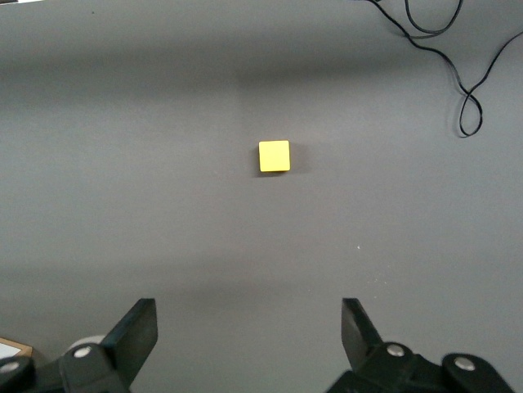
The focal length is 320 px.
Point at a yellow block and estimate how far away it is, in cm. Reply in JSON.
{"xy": [274, 151], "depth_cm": 53.0}
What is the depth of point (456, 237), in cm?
57.9
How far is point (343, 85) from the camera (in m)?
0.560
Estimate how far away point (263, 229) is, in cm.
59.9
